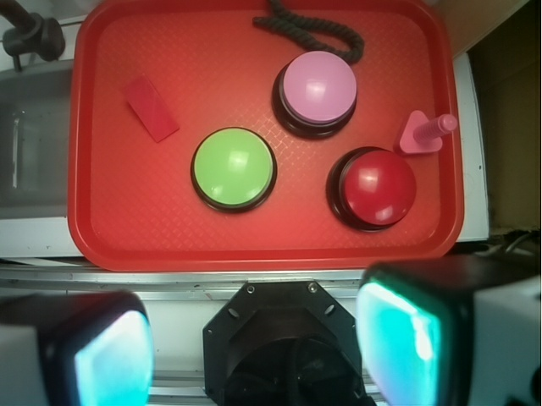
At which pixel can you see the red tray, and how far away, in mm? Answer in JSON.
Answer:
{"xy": [170, 238], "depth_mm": 284}

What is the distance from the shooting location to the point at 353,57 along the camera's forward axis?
27.9 cm

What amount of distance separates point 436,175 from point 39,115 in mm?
435

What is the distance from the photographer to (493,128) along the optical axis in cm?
29.1

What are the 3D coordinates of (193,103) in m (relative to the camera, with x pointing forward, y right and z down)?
(0.286, -0.066, -0.107)

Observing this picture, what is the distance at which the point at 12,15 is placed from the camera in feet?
0.755

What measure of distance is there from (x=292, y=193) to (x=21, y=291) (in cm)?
30.8

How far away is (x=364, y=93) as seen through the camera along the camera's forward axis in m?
0.289

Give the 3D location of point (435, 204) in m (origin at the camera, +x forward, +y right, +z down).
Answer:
(0.289, 0.189, -0.003)

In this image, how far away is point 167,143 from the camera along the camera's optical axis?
0.285 meters

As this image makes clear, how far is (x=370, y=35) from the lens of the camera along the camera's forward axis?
29.1 cm

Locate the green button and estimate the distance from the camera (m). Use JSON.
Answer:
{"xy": [233, 167], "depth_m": 0.251}

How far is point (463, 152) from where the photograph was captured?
11.78 inches

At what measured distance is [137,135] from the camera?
11.23 inches

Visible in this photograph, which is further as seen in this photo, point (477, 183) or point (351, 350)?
point (477, 183)

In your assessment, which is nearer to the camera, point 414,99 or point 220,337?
point 220,337

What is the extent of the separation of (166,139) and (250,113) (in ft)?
0.295

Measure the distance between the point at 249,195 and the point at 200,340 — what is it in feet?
0.514
